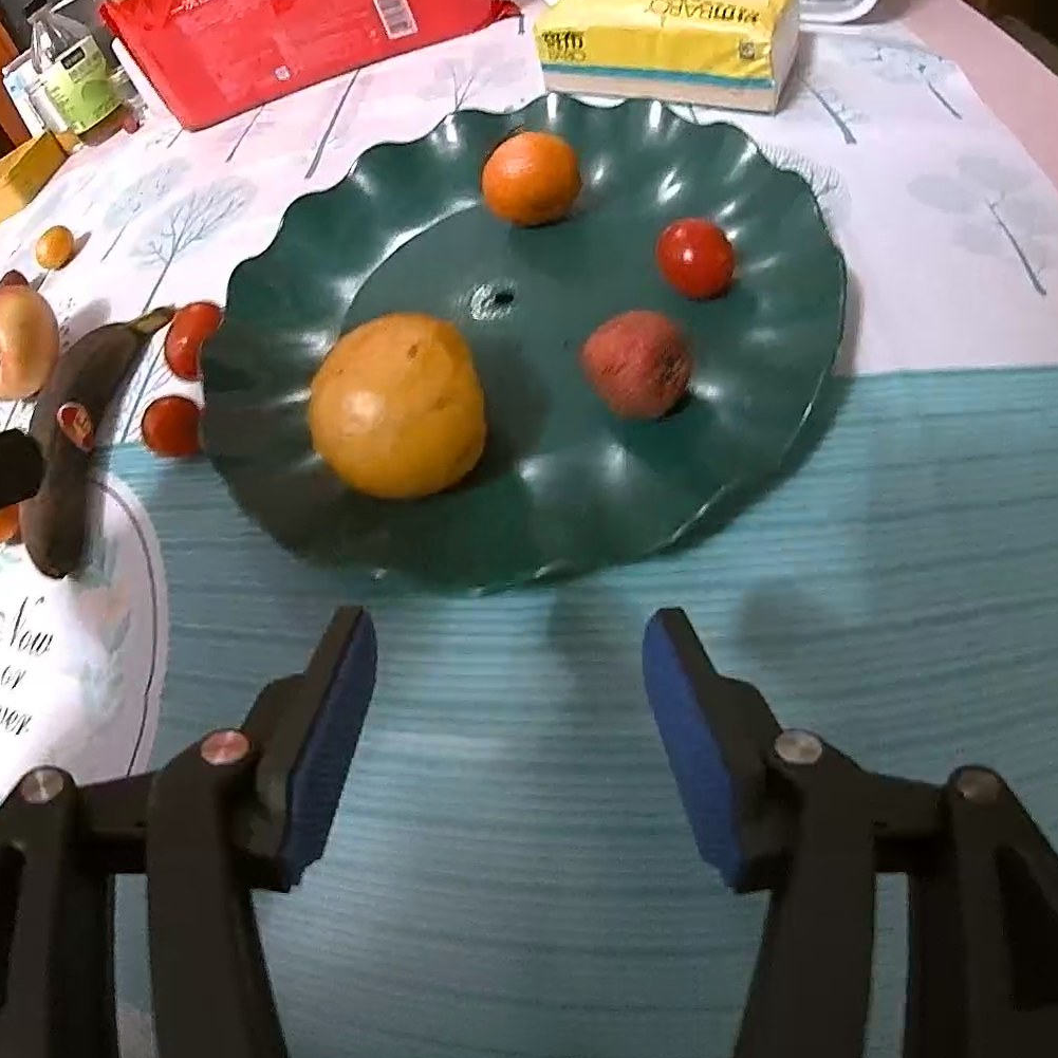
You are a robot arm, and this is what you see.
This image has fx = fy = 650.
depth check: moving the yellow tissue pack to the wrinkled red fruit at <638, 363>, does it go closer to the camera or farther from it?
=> closer
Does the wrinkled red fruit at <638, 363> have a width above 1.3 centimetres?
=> yes
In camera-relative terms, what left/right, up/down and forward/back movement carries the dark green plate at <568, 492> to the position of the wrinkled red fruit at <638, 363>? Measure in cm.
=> 2.0 right, 3.7 up and 0.8 back
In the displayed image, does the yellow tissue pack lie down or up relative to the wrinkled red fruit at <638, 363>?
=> up
